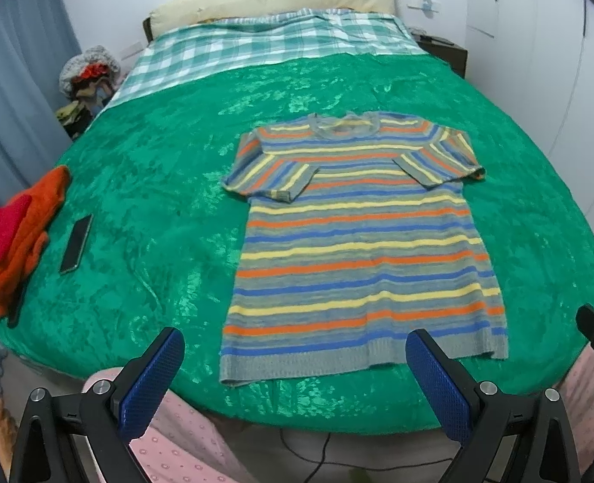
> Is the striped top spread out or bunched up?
It is spread out flat, with its sleeves folded inward.
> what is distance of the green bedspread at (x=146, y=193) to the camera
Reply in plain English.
Along the camera's viewing axis, the green bedspread at (x=146, y=193) is 51 centimetres out.
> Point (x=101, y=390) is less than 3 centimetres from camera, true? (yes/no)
no
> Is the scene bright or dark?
Bright and evenly lit
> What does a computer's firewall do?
Filters network traffic
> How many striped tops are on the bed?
There is one striped top on the bed.
